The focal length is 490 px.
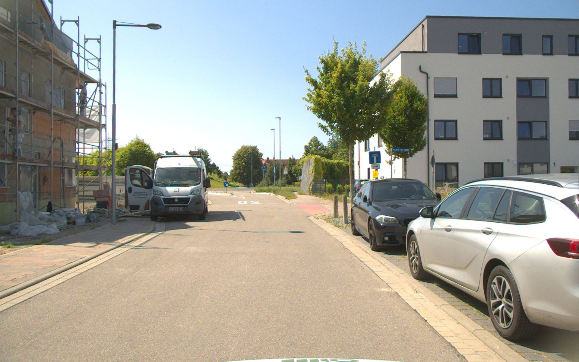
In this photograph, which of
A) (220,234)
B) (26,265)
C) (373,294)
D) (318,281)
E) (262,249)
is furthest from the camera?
(220,234)

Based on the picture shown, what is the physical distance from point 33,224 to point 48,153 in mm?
5296

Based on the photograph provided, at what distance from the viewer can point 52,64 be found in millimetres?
19934

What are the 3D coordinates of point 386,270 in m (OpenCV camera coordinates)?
(1.58, 1.50, 8.31)

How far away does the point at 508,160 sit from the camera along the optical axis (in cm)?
3443

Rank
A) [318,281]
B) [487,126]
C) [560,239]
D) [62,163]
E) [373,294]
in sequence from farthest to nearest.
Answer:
[487,126]
[62,163]
[318,281]
[373,294]
[560,239]

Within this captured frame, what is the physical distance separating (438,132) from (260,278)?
3433cm

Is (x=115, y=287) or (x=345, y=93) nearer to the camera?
(x=115, y=287)

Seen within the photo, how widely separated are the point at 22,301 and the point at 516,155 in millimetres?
34295

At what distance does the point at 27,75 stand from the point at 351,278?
16.4 metres

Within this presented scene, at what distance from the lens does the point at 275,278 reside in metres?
7.41

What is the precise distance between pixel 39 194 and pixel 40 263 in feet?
40.9

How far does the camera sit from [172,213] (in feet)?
59.5

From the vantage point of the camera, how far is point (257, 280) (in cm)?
737

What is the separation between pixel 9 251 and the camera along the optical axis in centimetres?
1011

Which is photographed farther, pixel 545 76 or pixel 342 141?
pixel 545 76

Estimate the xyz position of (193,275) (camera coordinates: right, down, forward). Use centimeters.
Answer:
(-160, 148, 777)

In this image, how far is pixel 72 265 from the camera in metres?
8.39

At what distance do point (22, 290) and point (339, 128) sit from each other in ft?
42.4

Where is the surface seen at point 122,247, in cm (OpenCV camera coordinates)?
(-382, 148, 1087)

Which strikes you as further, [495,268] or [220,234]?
[220,234]

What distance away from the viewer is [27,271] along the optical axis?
7.90m

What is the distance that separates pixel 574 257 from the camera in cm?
383
